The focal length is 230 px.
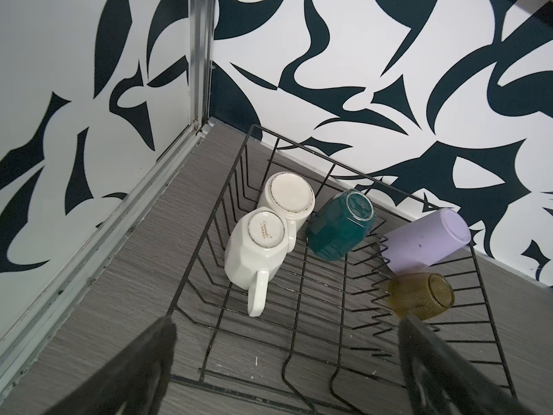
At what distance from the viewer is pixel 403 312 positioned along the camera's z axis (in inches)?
15.26

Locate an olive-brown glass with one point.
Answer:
[422,294]

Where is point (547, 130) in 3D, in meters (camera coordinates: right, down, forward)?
(0.468, -0.124, 0.381)

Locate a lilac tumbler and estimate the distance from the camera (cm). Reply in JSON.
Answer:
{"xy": [425, 237], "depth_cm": 37.6}

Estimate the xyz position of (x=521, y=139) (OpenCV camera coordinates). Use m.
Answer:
(0.443, -0.116, 0.402)

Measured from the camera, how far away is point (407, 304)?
377 mm

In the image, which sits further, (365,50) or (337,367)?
(365,50)

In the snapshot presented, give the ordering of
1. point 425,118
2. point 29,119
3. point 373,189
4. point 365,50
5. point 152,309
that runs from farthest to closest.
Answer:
point 373,189 > point 425,118 > point 365,50 > point 152,309 > point 29,119

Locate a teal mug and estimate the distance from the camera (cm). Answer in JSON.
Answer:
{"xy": [338, 226], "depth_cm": 34.1}

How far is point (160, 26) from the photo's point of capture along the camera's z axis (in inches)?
13.00

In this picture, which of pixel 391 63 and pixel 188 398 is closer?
pixel 188 398

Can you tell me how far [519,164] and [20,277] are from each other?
821 millimetres

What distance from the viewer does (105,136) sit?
32.8cm

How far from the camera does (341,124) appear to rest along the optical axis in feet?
1.57

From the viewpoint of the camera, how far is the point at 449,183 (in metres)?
0.51

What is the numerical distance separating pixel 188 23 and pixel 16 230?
14.42 inches

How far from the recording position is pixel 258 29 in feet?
1.30

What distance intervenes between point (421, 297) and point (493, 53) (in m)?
0.36

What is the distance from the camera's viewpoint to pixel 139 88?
34.9cm

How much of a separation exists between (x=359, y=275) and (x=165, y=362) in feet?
1.34
